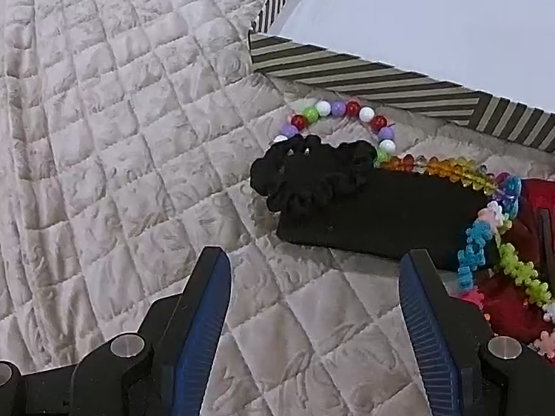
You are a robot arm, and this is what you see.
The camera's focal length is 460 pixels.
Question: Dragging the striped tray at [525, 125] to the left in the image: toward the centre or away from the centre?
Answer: toward the centre

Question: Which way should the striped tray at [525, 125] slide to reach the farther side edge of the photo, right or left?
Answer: left

